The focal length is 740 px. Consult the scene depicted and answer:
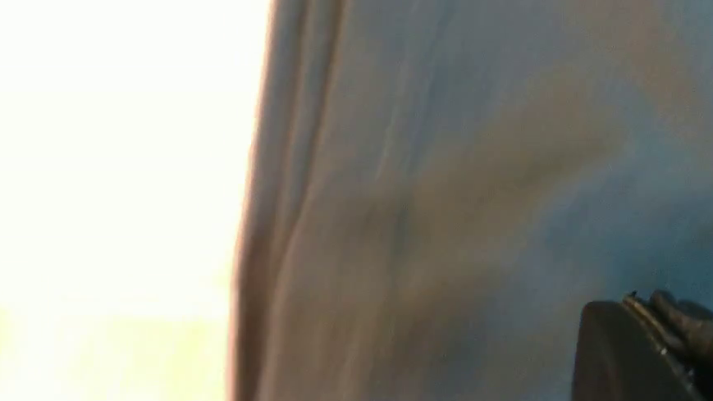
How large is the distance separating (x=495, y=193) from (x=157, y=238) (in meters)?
0.071

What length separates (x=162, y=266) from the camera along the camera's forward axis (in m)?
0.153

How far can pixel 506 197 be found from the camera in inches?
6.26

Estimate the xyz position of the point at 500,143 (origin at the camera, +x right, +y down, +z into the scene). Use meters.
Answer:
(0.031, -0.012, 0.157)

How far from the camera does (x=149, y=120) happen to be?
14.8 centimetres

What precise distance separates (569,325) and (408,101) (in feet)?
0.204

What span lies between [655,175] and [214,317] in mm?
99

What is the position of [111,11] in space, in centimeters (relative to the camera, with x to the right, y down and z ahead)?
(-4.7, -3.6, 14.2)

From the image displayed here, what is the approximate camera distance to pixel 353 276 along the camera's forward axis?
0.522 ft

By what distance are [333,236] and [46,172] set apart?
2.29 inches

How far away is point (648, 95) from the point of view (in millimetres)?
157

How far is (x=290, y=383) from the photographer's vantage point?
6.36 inches

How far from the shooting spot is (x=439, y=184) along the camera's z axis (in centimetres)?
15.8

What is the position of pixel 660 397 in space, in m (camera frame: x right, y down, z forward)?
(0.037, 0.024, 0.092)

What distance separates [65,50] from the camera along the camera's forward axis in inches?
5.54

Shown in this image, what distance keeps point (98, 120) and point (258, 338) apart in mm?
56

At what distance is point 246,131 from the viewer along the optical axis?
15.3cm

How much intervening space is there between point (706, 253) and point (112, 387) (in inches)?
5.11
